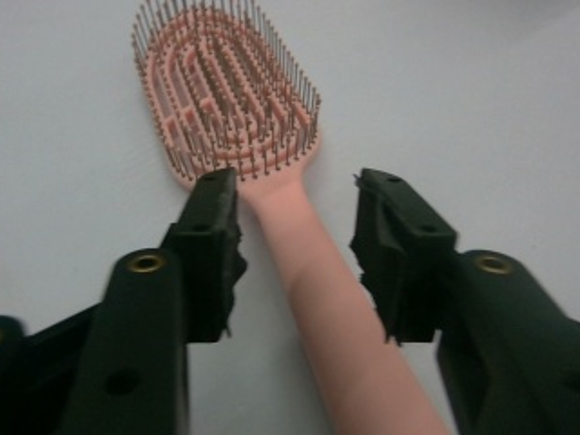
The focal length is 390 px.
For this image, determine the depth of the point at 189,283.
approx. 80 millimeters

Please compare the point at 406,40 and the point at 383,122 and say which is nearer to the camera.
the point at 383,122

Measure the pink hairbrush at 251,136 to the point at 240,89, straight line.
approx. 31 millimeters

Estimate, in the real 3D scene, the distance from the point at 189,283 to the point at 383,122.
approx. 147 millimeters

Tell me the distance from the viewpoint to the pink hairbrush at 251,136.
approx. 183 millimeters

